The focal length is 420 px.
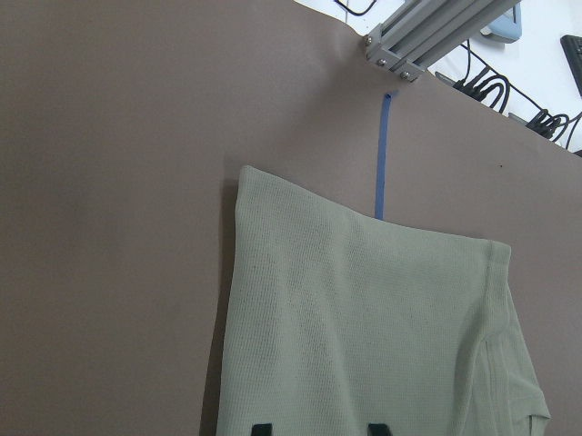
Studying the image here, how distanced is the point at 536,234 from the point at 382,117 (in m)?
0.257

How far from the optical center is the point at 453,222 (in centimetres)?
45.4

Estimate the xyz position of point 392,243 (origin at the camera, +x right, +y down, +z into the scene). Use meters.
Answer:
(0.096, 0.022, 0.402)

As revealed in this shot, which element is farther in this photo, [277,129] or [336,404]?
[277,129]

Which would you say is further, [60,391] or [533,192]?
[533,192]

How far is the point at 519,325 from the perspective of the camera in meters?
0.463

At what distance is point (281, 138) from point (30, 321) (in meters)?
0.232

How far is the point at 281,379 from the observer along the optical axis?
31.6 cm

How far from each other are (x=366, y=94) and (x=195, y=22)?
0.591 ft

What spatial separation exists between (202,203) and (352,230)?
0.453 feet

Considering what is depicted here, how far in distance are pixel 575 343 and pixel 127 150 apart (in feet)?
1.768

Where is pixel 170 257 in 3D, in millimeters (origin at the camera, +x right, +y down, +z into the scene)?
(-86, 26, 300)

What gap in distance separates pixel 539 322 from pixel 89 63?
519 millimetres

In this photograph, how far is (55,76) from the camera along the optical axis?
0.956 ft

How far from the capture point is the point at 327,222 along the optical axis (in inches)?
14.47

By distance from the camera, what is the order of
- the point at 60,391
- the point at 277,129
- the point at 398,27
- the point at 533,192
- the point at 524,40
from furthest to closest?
the point at 524,40 > the point at 533,192 > the point at 398,27 > the point at 277,129 > the point at 60,391

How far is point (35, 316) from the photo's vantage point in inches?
9.94

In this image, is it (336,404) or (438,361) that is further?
(438,361)

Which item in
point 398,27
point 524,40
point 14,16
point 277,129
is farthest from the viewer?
point 524,40

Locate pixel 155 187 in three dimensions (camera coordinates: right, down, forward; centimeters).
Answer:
(-9.8, -2.4, 30.7)

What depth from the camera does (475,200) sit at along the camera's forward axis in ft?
1.575

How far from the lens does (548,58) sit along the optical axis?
871 millimetres

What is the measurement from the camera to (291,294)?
1.109ft
